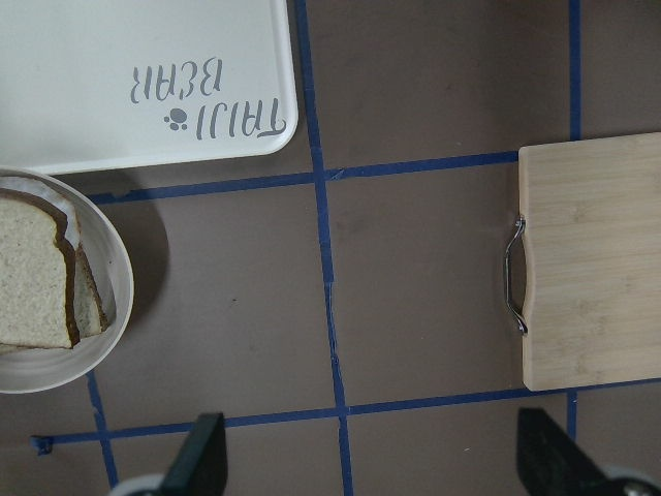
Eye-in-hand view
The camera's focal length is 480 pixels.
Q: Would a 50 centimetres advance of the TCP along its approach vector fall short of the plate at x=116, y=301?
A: nope
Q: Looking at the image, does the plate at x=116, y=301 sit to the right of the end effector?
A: nope
